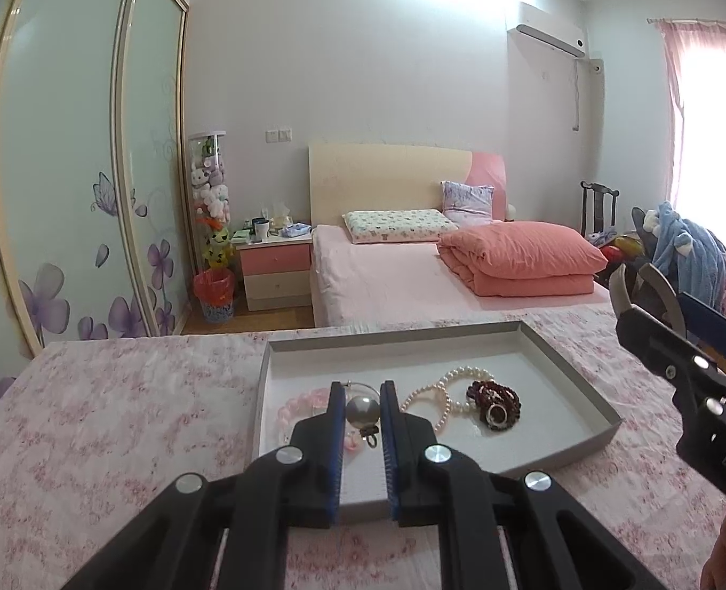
From where the picture was taken, the point at [425, 519] is about 64 mm away.
The straight-line distance between the point at [459, 296] and the point at [443, 451] is 1250 mm.
The vector from the point at [156, 451] to the point at [567, 399] has a length of 427 mm.
Of the two, the point at [459, 296] and the point at [156, 451], the one nearest the camera is the point at [156, 451].
Relative to the camera, the point at [443, 451] sits at a depth of 76 mm.
In this image, the depth of the point at [628, 196] is roughly 2052 mm.
From the viewpoint of this photo, the point at [567, 399] is 298 mm away.
